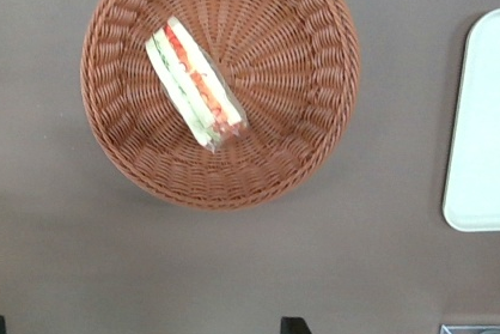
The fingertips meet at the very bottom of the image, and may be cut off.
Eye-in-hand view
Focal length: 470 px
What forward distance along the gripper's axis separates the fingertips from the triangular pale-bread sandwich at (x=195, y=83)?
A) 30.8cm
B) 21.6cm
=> A
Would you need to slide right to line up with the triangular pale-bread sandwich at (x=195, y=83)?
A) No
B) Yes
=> B
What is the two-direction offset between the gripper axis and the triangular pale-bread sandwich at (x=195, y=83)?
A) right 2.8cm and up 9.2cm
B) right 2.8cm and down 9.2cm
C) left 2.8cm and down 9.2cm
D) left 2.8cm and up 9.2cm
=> A
